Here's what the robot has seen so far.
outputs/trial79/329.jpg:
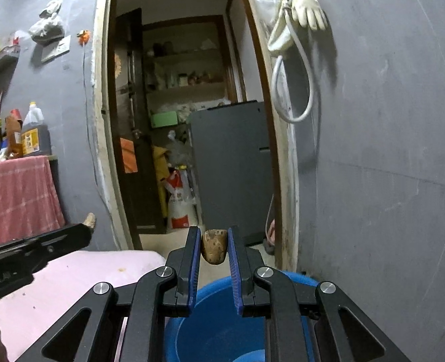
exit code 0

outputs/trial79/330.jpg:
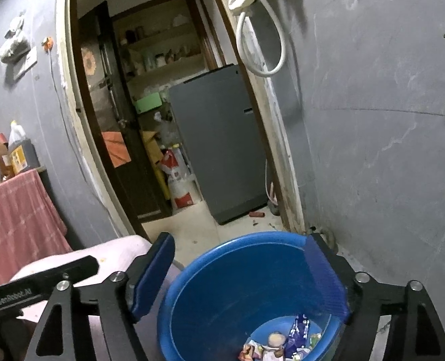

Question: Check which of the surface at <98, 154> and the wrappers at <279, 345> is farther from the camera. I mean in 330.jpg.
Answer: The surface at <98, 154>

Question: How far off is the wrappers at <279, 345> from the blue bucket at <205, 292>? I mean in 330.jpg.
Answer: 22.4 centimeters

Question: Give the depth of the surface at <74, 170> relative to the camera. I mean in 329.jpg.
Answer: 67.1 centimeters

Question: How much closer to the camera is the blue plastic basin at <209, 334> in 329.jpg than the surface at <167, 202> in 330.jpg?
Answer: 134.5 centimeters

